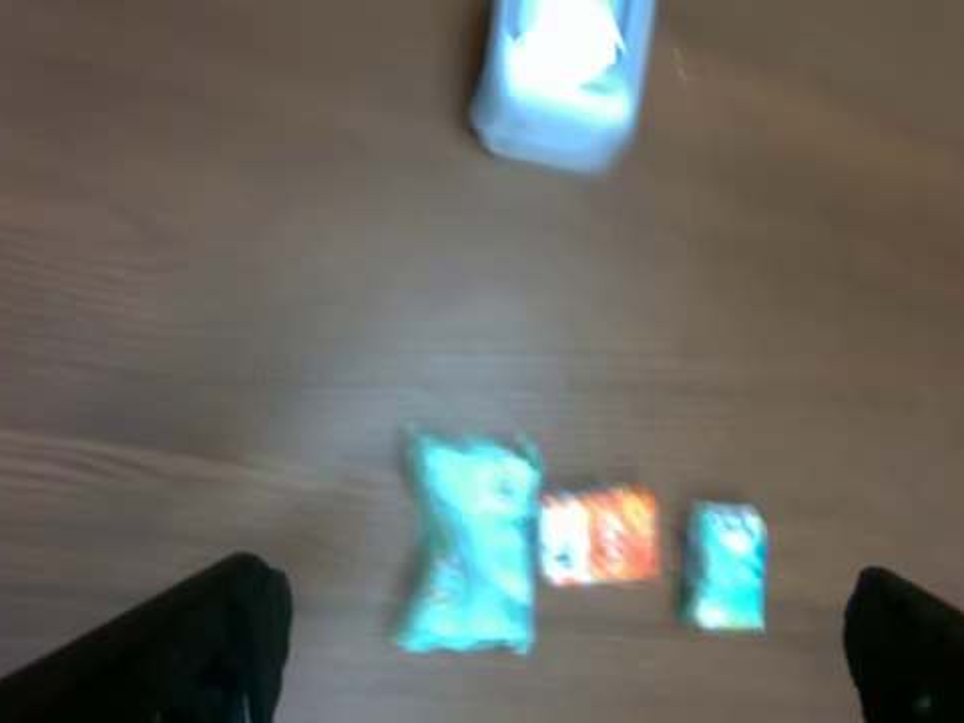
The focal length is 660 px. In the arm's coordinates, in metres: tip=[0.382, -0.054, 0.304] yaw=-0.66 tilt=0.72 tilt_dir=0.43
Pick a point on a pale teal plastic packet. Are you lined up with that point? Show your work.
Pale teal plastic packet: pixel (474, 472)
Going straight down, the gripper lands at: (354, 503)
Error right in the image ≈ 0.067 m
Error up in the image ≈ 0.019 m
Image right, in the arm's axes = (cos(yaw), sin(yaw)) = (cos(-0.66), sin(-0.66)) = (0.790, -0.613)
Image up, in the arm's axes = (-sin(yaw), cos(yaw)) = (0.613, 0.790)
Move = error right * image right + error up * image up = 0.067 * (0.790, -0.613) + 0.019 * (0.613, 0.790) = (0.065, -0.026) m
Target = tip + move = (0.382, -0.054) + (0.065, -0.026) = (0.447, -0.080) m
Length of the move = sqrt(0.065^2 + (-0.026)^2) = 0.070 m
Lined up (within 0.02 m)? 0.070 >= 0.02, so no
